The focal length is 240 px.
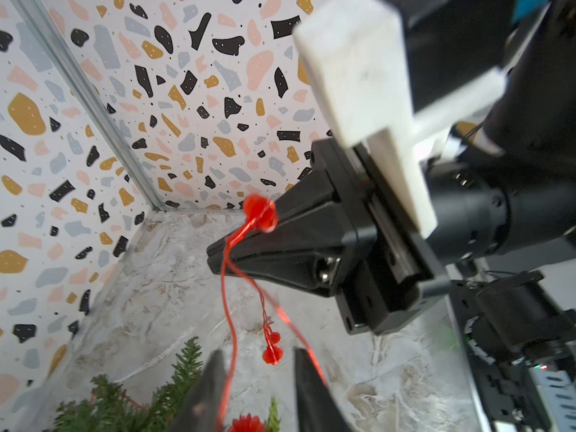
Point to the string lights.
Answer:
(273, 354)

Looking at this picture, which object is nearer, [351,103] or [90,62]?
[351,103]

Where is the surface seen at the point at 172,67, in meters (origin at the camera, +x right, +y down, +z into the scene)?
(-0.234, -0.279, 0.475)

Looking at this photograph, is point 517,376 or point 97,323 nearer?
point 517,376

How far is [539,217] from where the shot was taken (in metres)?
0.138

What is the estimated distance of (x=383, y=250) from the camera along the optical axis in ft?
0.399

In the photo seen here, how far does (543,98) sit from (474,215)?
0.166ft

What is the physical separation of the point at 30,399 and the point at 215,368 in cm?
61.4

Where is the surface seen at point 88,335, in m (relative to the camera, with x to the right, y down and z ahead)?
(-0.419, 0.235, 0.456)

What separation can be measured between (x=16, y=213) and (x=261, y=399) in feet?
1.721

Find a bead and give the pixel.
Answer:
(258, 216)

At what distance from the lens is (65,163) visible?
0.469 metres

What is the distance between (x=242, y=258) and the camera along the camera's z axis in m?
0.135

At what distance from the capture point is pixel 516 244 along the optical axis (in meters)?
0.143

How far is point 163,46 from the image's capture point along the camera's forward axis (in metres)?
0.452

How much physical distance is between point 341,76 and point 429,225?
0.078m

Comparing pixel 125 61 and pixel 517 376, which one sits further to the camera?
pixel 125 61

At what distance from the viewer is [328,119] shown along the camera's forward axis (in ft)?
0.258

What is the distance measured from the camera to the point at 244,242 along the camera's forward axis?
0.435 ft
